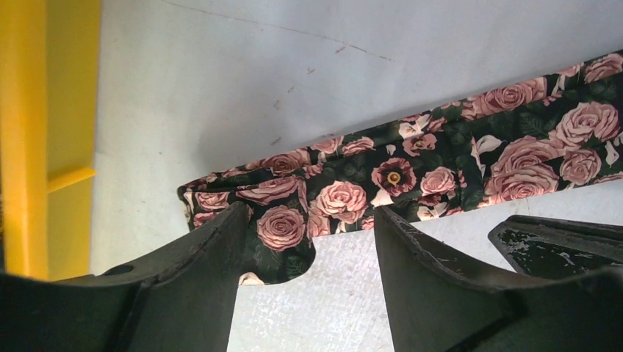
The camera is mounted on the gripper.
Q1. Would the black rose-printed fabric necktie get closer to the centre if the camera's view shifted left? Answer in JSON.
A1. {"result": "no"}

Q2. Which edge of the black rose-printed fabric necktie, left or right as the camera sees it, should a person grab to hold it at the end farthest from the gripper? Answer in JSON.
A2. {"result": "right"}

